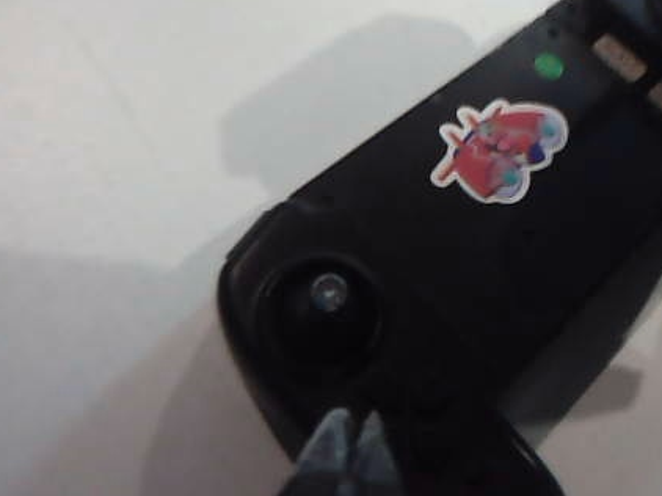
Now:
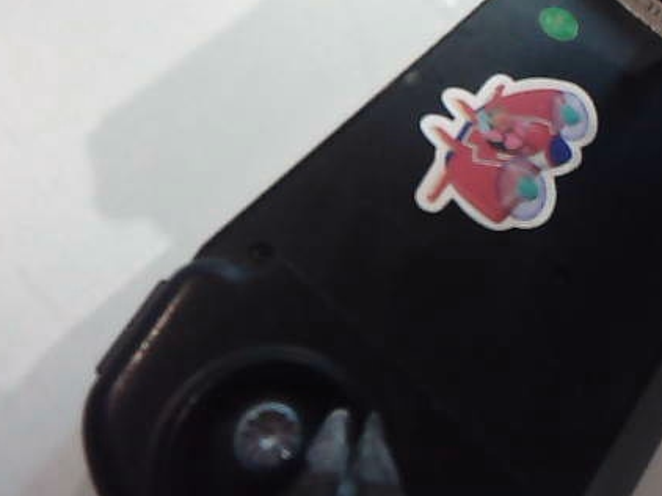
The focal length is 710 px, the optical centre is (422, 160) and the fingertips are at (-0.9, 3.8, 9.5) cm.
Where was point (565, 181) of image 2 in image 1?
[538, 175]
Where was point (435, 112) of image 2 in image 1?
[450, 122]
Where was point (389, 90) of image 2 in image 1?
[420, 106]
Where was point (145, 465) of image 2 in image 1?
[252, 305]
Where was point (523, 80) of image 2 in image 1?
[516, 104]
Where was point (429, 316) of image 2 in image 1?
[430, 251]
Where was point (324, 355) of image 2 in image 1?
[361, 262]
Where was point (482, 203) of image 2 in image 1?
[476, 184]
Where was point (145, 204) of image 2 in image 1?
[254, 169]
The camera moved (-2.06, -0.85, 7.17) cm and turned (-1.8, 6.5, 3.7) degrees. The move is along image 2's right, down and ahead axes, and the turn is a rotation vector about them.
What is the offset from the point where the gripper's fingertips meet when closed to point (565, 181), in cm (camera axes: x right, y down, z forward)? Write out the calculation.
Same point in image 1: (538, 175)
Lens distortion: small
With the camera's turn undone = (538, 175) rotated by (1.8, -6.5, -3.7) degrees = (457, 148)
Shift in x = 457 - 565 = -108 px
Pixels from centre = 457 - 422 = 35 px
Depth = (focal length × move right - pixels from centre × move ahead) / shift = (710 × (-2.06) - 35 × 7.17) / (-108) = (-1462.6 - 250.95) / (-108) = -1713.55 / (-108) = 15.9 cm
Right of the camera = (x - centre x) × depth / focal length = (565 - 422) × 15.9 / 710 = 3.2 cm
Down from the camera = (y - centre y) × depth / focal length = (181 - 160) × 15.9 / 710 = 0.5 cm
Offset = (right, down, depth) - fingertips = (3.2, 0.5, 15.9) - (-0.9, 3.8, 9.5) = (4.1, -3.3, 6.4) cm
Would the fingertips close on that exact spot? no
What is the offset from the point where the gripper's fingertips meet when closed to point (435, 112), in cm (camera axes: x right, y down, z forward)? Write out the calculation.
Same point in image 1: (450, 122)
Lens distortion: small
With the camera's turn undone = (450, 122) rotated by (1.8, -6.5, -3.7) degrees = (366, 100)
Shift in x = 366 - 435 = -69 px
Pixels from centre = 366 - 422 = -56 px
Depth = (focal length × move right - pixels from centre × move ahead) / shift = (710 × (-2.06) - (-56) × 7.17) / (-69) = (-1462.6 - (-401.52)) / (-69) = -1061.08 / (-69) = 15.4 cm
Right of the camera = (x - centre x) × depth / focal length = (435 - 422) × 15.4 / 710 = 0.3 cm
Down from the camera = (y - centre y) × depth / focal length = (112 - 160) × 15.4 / 710 = -1.0 cm
Offset = (right, down, depth) - fingertips = (0.3, -1.0, 15.4) - (-0.9, 3.8, 9.5) = (1.2, -4.8, 5.9) cm
Would the fingertips close on that exact spot? no
